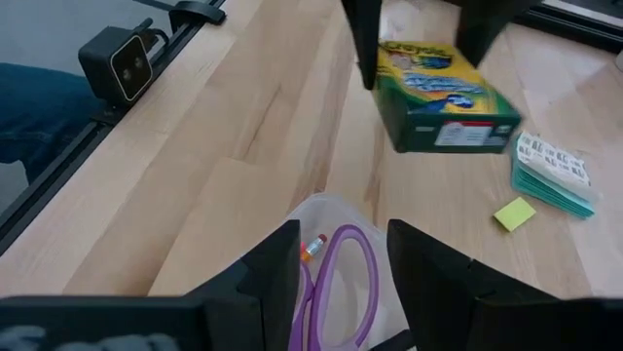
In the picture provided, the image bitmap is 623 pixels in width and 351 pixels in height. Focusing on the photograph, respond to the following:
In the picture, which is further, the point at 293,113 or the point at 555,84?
the point at 555,84

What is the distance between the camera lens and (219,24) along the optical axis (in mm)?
375

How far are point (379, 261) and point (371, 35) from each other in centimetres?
16.0

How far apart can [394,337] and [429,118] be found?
136mm

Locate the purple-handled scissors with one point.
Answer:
(336, 283)

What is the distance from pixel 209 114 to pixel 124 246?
135 millimetres

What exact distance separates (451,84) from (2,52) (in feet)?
5.905

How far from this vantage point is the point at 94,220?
0.701 ft

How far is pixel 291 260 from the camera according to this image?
84mm

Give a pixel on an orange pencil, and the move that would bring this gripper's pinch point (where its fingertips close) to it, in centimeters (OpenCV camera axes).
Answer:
[311,249], offset (-1.1, 3.4, 11.9)

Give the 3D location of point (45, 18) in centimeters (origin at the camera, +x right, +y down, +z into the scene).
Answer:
(-125.5, -74.4, 146.2)

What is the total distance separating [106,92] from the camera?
255 millimetres

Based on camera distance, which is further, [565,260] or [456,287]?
[565,260]

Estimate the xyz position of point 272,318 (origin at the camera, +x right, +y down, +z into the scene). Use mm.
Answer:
(-9, 30, 66)

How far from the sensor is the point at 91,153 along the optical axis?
243mm

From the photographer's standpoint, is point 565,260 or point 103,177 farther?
point 565,260

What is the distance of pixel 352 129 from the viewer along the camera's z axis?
1.030 ft

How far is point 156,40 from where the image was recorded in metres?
0.310

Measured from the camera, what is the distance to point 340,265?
0.228 m
